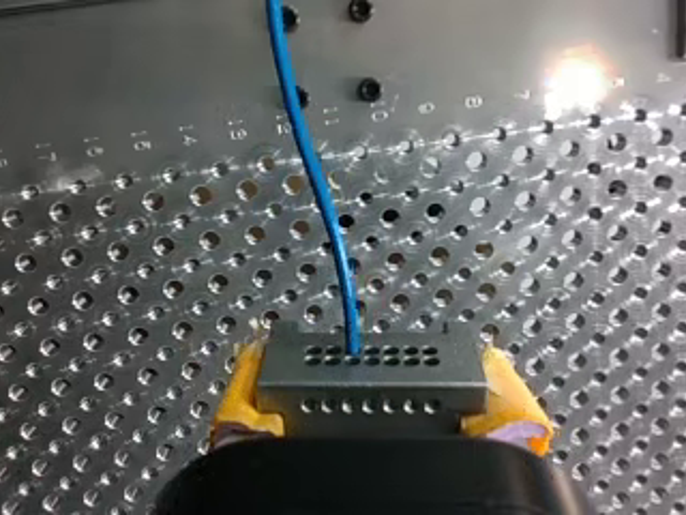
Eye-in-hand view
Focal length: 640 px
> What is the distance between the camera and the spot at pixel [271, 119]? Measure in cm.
27.2cm
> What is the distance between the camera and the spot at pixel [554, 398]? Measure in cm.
30.7cm
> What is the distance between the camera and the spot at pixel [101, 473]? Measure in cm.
31.4cm
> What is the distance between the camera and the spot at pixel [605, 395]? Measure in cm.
30.7cm
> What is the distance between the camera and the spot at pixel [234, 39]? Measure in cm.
26.4cm
